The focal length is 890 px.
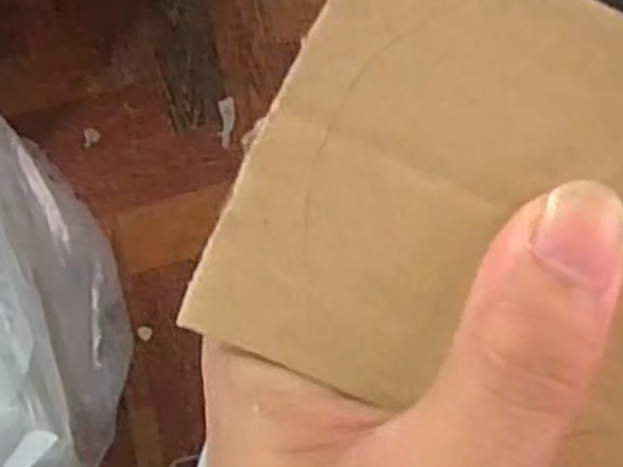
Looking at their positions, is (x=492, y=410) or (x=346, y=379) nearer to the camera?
(x=492, y=410)

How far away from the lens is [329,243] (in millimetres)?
152

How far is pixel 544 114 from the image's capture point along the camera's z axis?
14.3cm

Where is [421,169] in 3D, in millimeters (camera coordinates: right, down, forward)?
(18, -11, 148)

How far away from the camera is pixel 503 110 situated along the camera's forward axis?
0.14 meters

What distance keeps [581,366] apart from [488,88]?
0.05 meters

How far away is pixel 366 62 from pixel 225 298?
0.05 metres

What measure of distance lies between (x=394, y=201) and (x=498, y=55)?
3.0cm

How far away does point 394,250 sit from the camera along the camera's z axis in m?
0.15

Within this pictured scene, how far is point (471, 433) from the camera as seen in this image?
0.13m

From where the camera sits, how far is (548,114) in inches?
5.62

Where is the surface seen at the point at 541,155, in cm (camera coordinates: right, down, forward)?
(3.8, -1.3, 14.4)

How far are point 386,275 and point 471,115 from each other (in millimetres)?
31

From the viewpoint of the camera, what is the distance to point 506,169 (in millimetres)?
146

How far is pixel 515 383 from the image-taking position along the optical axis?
131mm

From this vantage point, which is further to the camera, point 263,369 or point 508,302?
point 263,369

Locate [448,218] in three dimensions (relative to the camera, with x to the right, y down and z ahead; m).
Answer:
(0.023, -0.003, 0.149)

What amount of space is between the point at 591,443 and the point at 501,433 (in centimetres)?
2.8

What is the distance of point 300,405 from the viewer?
151 mm

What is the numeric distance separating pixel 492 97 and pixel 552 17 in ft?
0.05
